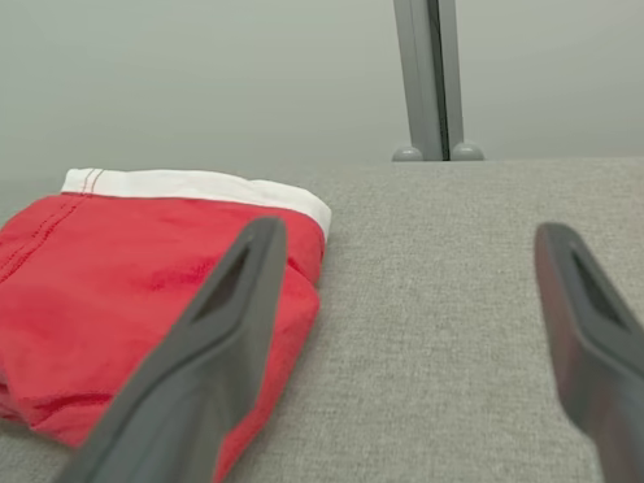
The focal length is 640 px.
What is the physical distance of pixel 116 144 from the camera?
2.831ft

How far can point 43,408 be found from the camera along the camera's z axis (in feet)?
0.74

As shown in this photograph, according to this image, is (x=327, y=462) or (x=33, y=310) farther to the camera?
(x=33, y=310)

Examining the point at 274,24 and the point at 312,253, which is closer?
the point at 312,253

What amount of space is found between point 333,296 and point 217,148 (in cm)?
54.5

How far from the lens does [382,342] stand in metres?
0.28

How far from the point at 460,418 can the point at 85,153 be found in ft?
2.51

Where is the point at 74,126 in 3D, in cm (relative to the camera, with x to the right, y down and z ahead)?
(-31.7, -15.2, 86.7)

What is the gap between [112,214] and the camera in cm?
33.6

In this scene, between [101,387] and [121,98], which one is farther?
[121,98]

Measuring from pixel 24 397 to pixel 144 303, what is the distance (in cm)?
5.9

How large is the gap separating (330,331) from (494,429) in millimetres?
90

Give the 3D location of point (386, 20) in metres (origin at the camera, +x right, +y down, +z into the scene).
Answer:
(0.069, -0.240, 0.667)

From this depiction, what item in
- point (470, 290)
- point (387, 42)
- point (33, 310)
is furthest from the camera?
point (387, 42)

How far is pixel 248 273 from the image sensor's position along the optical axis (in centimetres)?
9.7

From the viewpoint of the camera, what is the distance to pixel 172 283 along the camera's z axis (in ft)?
0.94

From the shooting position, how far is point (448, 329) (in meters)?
0.28

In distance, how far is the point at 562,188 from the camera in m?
0.38

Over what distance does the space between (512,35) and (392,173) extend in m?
0.30

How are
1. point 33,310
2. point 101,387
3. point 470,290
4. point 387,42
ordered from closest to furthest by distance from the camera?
1. point 101,387
2. point 33,310
3. point 470,290
4. point 387,42

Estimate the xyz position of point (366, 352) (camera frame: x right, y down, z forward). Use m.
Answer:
(0.020, 0.047, 0.277)

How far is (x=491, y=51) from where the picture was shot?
65.5cm
